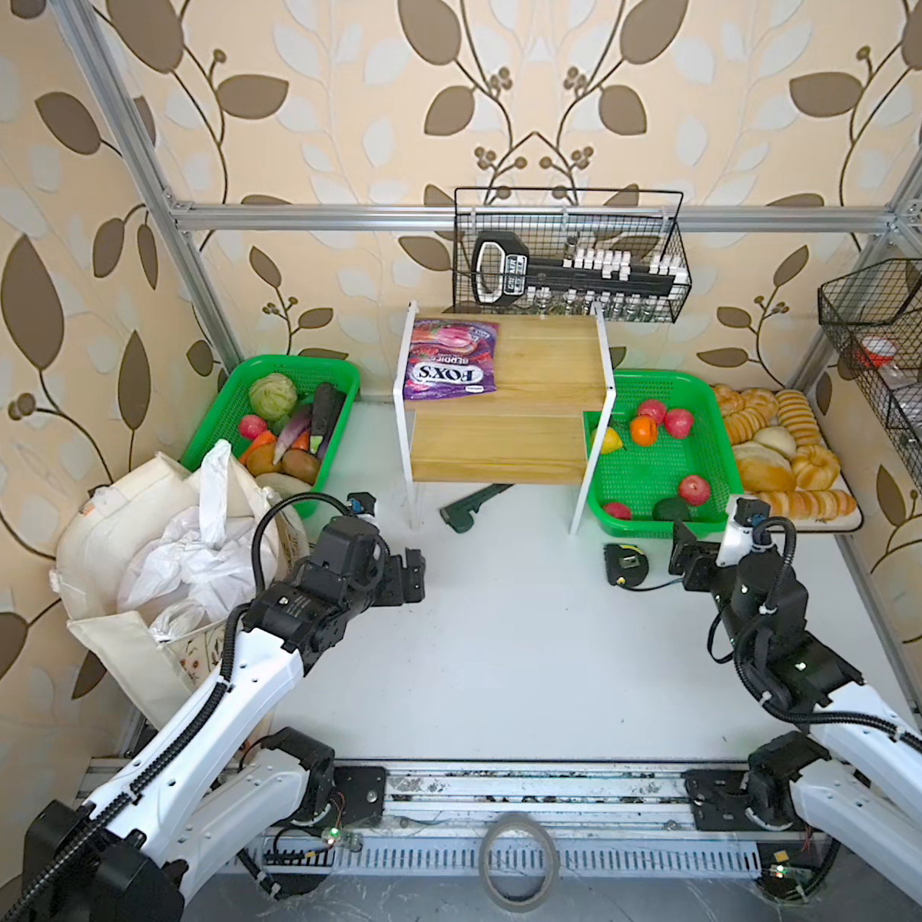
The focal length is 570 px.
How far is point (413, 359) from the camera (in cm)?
78.2
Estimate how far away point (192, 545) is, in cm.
74.0
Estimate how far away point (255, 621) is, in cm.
54.0
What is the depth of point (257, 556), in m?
0.67
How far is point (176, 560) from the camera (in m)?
0.73
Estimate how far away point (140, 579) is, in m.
0.74
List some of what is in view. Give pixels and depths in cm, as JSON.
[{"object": "green cabbage", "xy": [272, 396], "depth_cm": 112.5}, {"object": "purple Fox's candy bag", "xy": [439, 363], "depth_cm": 78.0}, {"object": "white wooden two-tier shelf", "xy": [477, 399], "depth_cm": 76.4}]
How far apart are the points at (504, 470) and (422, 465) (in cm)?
13.1
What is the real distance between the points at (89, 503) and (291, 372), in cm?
49.8
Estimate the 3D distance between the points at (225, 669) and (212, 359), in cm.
80.8
